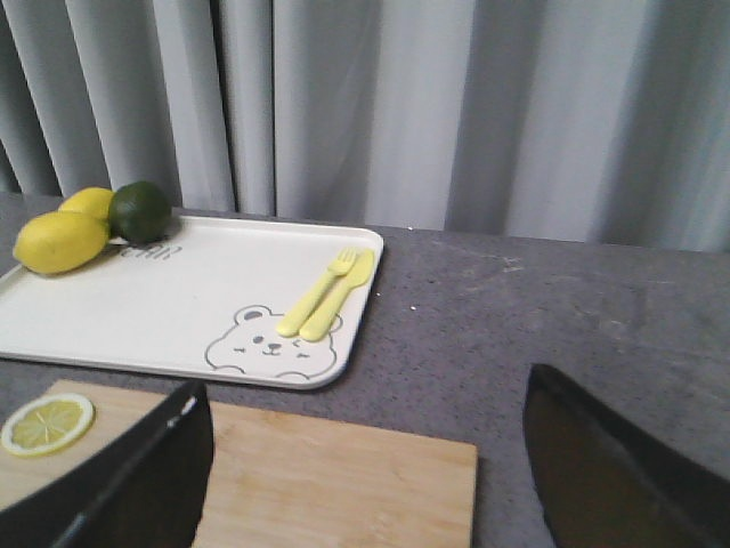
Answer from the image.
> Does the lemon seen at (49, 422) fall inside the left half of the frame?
yes
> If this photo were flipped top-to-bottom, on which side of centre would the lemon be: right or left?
left
